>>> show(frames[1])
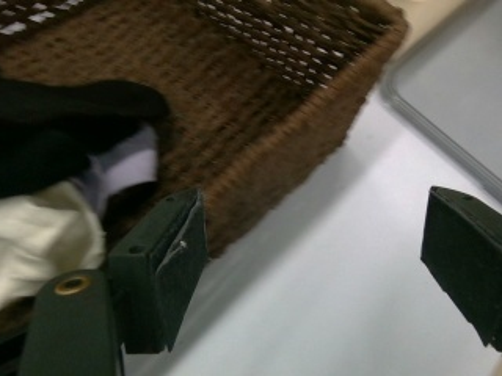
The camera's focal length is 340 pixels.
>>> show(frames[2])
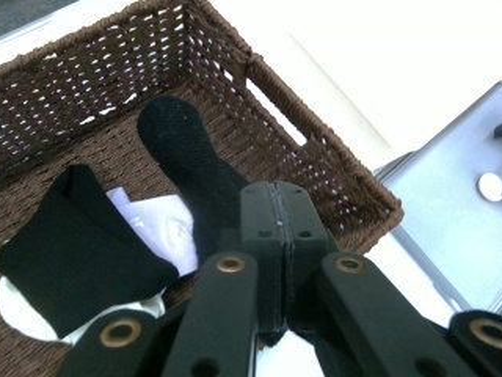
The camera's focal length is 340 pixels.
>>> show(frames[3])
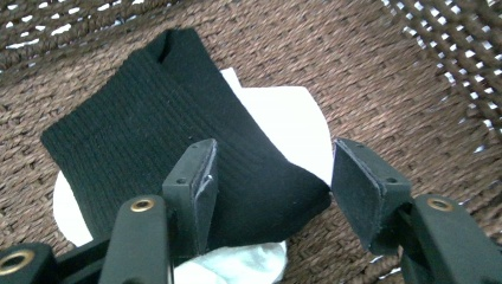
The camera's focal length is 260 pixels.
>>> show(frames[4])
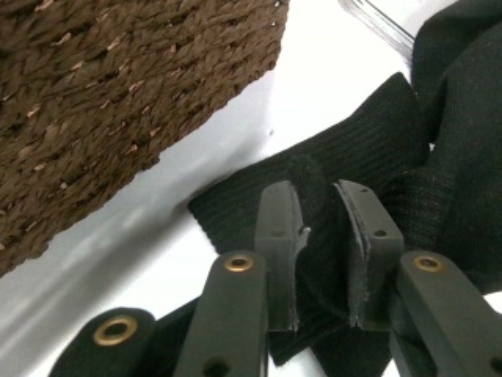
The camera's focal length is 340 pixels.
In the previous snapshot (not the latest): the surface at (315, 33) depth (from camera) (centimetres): 20.4
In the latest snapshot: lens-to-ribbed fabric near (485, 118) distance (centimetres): 11.9
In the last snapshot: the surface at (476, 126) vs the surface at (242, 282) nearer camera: surface at (242, 282)
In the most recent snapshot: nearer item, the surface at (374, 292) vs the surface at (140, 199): surface at (374, 292)
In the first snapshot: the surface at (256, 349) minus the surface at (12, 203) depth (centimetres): 4.1
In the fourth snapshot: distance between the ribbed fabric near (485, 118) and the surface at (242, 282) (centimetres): 11.3
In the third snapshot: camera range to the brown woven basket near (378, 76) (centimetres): 19.8
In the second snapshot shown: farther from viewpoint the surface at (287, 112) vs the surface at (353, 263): surface at (287, 112)
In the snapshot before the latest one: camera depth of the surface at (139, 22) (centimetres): 19.8
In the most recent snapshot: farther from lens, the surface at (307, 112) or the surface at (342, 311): surface at (307, 112)
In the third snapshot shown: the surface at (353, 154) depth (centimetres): 8.9
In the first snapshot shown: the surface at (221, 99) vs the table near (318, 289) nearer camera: table near (318, 289)
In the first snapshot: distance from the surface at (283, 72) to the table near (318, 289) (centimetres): 17.1
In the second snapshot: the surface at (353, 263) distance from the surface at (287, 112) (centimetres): 22.3
